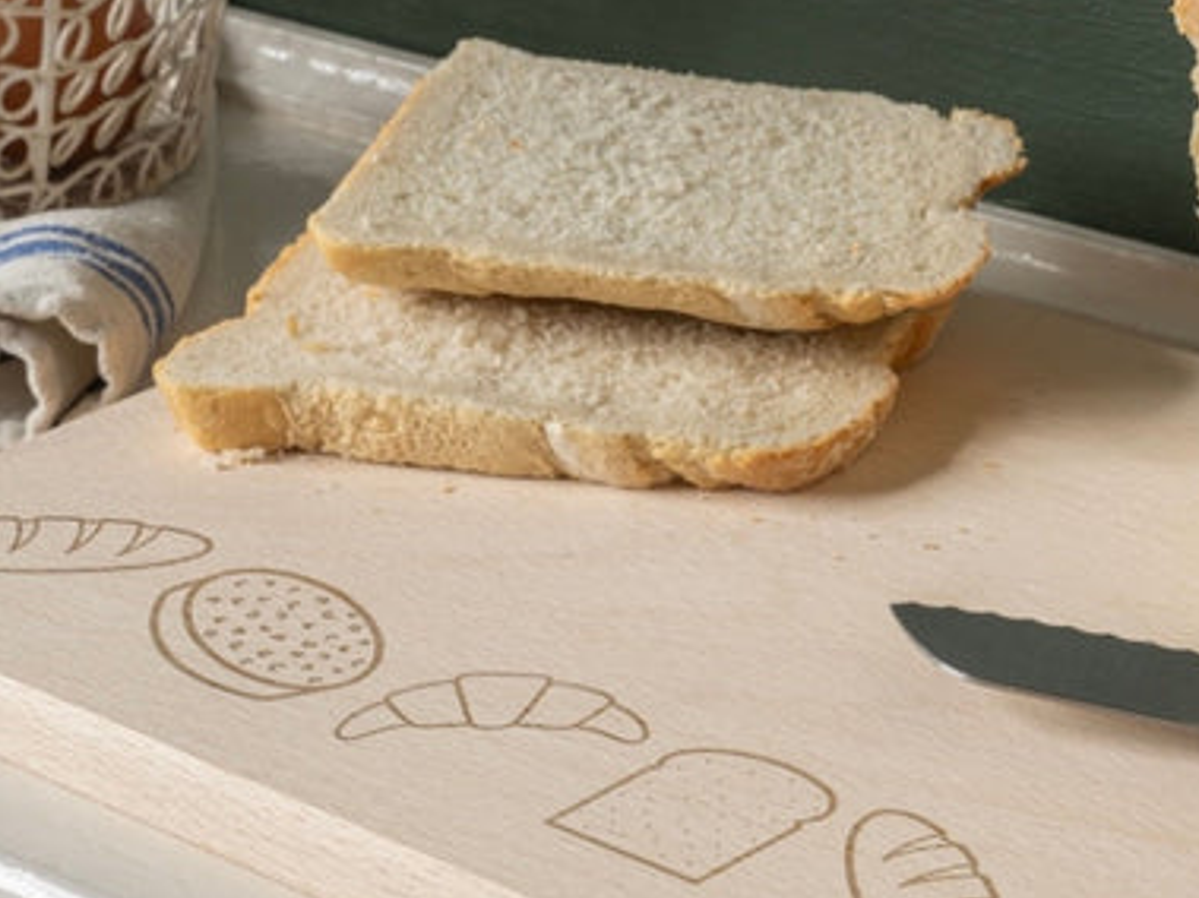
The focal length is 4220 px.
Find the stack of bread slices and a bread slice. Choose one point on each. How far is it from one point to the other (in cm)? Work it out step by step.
Stack of bread slices: at (605, 276), depth ≈ 68.0 cm
Bread slice: at (529, 387), depth ≈ 67.8 cm
Gap across the image ≈ 2.2 cm
Depth gap = 68.0 − 67.8 = 0.2 cm
Straight-line distance = √(gap across the image² + depth gap²) = √(2.2² + 0.2²) = 2.2 cm
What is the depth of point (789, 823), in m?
0.577
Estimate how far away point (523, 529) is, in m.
0.658
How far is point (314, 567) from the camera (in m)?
0.641
